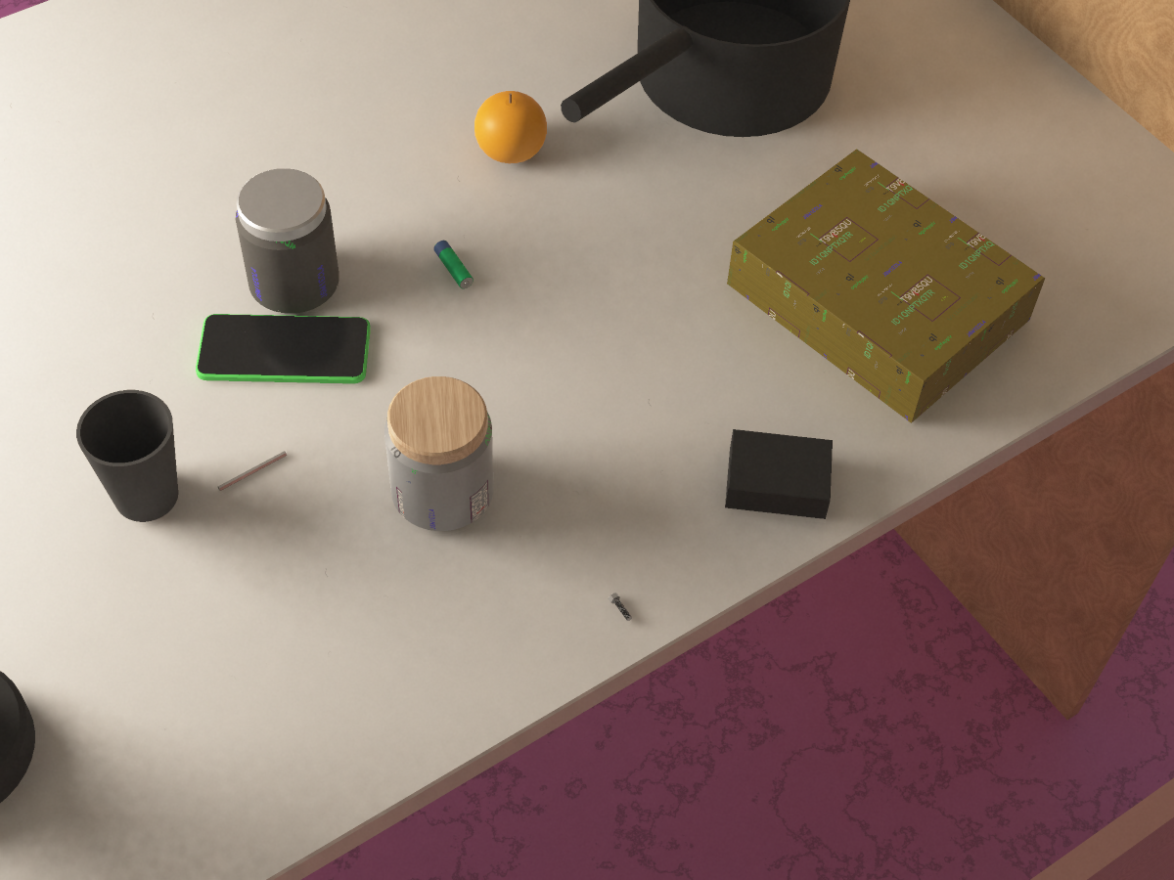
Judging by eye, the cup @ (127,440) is one hundred thirty-seven centimetres from the camera.
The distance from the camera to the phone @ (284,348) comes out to one hundred forty-seven centimetres.
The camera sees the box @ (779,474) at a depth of one hundred thirty-eight centimetres.
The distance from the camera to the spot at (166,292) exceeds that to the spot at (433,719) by twenty-three centimetres.
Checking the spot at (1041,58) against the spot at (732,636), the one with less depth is the spot at (1041,58).
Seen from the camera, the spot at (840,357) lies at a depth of one hundred forty-seven centimetres.
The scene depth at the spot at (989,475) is two hundred nineteen centimetres.
